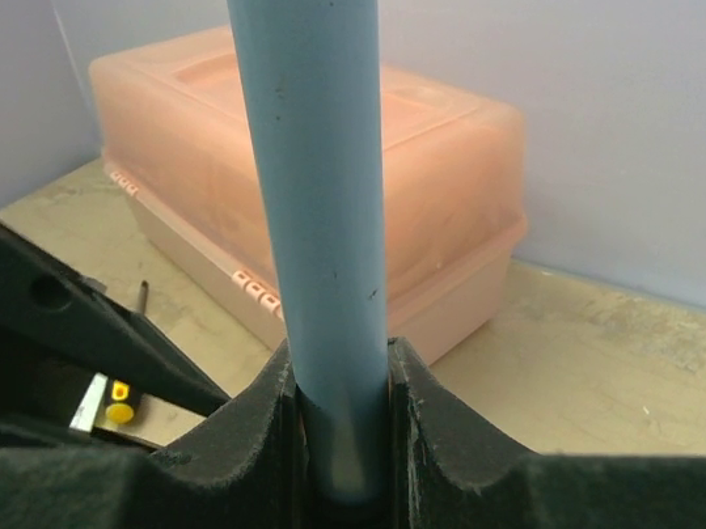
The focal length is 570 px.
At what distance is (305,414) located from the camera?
4.29 inches

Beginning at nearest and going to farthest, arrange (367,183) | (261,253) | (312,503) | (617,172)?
1. (367,183)
2. (312,503)
3. (261,253)
4. (617,172)

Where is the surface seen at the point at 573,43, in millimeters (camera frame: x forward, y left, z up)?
(505, -193, 193)

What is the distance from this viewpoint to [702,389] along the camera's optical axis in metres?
0.462

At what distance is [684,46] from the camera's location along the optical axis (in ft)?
1.517

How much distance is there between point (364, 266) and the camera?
3.60 inches

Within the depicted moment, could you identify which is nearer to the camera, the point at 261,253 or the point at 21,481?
the point at 21,481

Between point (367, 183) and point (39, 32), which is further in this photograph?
point (39, 32)

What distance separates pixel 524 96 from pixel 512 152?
0.161 m

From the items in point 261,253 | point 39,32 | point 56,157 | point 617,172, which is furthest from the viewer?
point 56,157

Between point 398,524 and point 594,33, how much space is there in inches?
19.62

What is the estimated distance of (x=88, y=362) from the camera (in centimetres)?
13.4

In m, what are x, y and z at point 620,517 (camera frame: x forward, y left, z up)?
(0.031, -0.015, -0.014)

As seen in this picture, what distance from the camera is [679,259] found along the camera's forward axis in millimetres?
551

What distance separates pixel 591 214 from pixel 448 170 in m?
0.264

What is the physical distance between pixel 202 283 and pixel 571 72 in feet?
1.346

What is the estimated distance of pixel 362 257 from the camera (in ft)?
0.295

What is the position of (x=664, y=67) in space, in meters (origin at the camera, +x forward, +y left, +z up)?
(0.477, -0.260, 0.164)

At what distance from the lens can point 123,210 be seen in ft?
2.479

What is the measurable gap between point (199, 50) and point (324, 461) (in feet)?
1.762

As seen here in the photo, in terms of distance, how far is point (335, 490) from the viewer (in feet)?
0.371

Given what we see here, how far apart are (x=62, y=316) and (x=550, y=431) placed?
1.303 feet

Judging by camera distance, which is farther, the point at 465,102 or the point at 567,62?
the point at 567,62
